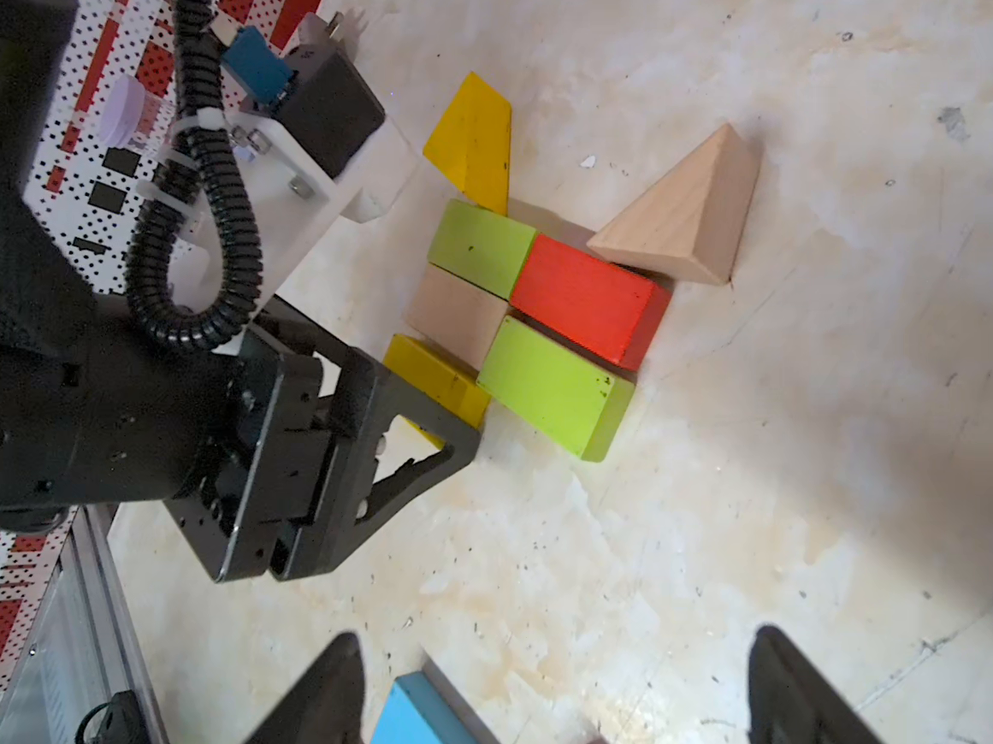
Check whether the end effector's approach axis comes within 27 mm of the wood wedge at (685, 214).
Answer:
No.
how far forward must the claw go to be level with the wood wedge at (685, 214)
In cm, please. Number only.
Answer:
11.2
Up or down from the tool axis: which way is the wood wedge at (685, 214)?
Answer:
up
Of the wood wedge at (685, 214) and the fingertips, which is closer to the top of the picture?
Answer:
The wood wedge at (685, 214).
